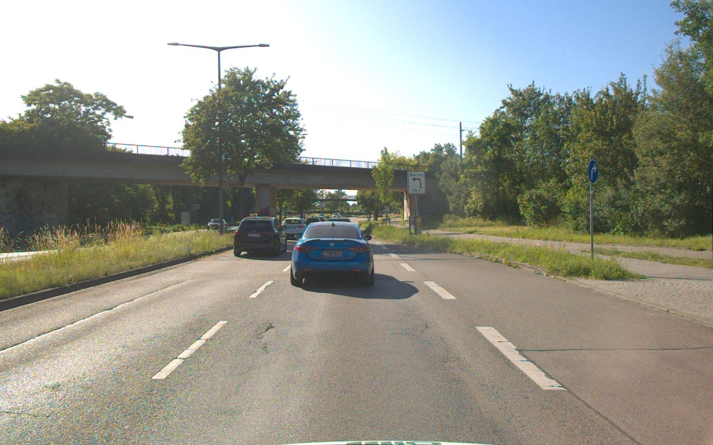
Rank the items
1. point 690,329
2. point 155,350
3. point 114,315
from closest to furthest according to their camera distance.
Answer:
point 155,350 → point 690,329 → point 114,315

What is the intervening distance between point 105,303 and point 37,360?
14.4ft

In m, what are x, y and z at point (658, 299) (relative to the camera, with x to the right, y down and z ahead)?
(5.48, 1.43, 11.08)

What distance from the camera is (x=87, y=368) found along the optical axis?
6202 millimetres

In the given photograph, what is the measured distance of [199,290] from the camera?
12.8 meters

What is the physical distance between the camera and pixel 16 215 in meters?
43.7

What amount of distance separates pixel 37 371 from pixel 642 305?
941cm

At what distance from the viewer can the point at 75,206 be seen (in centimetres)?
5865

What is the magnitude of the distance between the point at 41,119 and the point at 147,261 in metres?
47.1

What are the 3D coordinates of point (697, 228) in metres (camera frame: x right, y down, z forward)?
(13.38, 0.39, 23.94)

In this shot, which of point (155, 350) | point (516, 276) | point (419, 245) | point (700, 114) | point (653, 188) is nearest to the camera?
point (155, 350)

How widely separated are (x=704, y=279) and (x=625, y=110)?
64.4 feet

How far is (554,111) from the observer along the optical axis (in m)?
59.7

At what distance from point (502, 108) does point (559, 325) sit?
2359 inches

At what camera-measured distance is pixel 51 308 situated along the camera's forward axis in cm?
1019

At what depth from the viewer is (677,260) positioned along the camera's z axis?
1689 cm

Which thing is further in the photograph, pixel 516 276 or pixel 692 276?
pixel 516 276

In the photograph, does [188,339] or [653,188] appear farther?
[653,188]

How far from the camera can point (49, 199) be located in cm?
4848

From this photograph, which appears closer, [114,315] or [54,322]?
[54,322]

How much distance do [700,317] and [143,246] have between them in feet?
57.5

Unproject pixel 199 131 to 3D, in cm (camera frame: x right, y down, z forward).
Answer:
(-1035, -530, 3807)

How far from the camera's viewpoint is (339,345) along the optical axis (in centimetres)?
737
